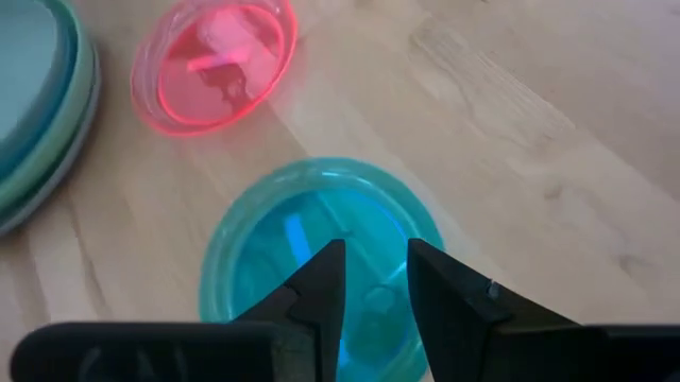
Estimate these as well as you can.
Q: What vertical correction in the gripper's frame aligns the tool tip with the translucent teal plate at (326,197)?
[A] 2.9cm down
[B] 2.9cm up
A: A
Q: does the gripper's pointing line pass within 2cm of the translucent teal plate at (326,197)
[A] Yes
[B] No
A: B
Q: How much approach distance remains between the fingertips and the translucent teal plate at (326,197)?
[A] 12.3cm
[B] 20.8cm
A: A
